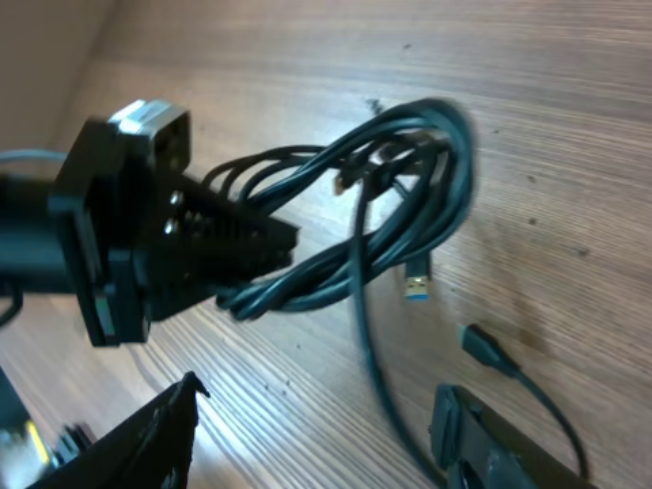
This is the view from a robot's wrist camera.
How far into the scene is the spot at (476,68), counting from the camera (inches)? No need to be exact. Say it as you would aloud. Fourteen inches
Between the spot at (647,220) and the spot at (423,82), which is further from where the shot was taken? The spot at (423,82)
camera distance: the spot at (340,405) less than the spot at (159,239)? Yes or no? No
